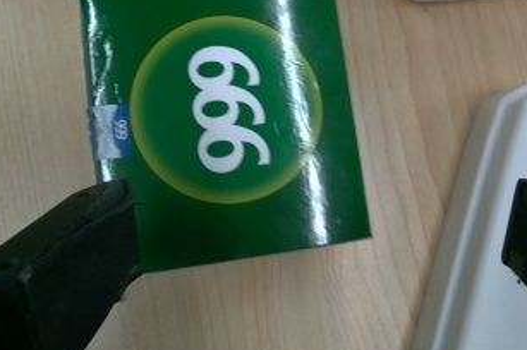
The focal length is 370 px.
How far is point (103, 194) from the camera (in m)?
0.08
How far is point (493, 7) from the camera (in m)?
0.20
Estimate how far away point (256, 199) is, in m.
0.10
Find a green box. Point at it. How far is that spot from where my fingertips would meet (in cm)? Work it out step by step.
Where the fingertips would meet: at (318, 198), depth ≈ 11.2 cm
Green box: at (220, 114), depth ≈ 10.6 cm
Ahead = object depth − fingertip depth = 10.6 − 11.2 = -0.6 cm
Right of the fingertips ≈ -2.8 cm
Down from the fingertips ≈ -2.4 cm
Distance = √(ahead² + right² + down²) = √((-0.6)² + (-2.8)² + (-2.4)²) = 3.7 cm
